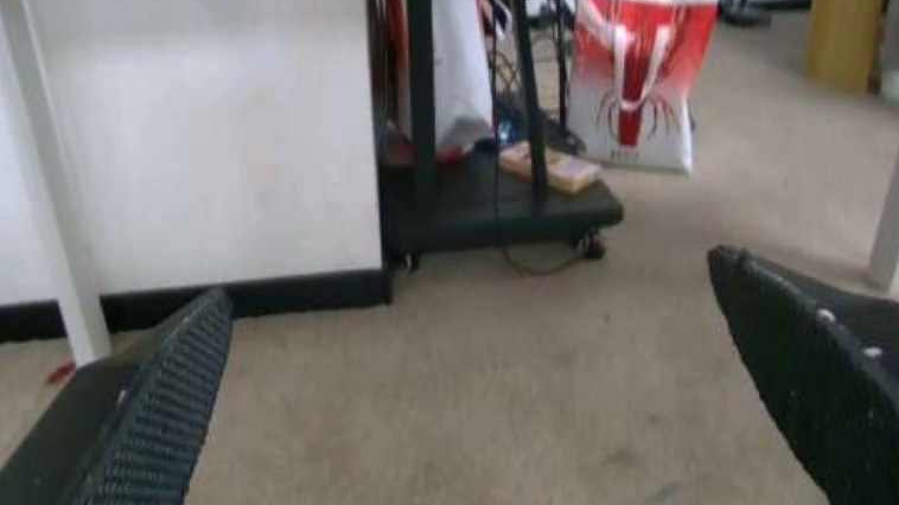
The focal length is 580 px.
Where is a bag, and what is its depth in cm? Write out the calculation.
Pixel: (641, 36)
Edges: (574, 68), (693, 78)
Span in the image = √((693 - 574)² + (78 - 68)²) = 119 px
True span ≈ 24.8 cm
Depth = focal length · true span / span in the image = 580 · 24.8 / 119 = 120.9 cm
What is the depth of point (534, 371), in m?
0.778
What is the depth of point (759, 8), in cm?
285.5
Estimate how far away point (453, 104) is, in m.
1.043
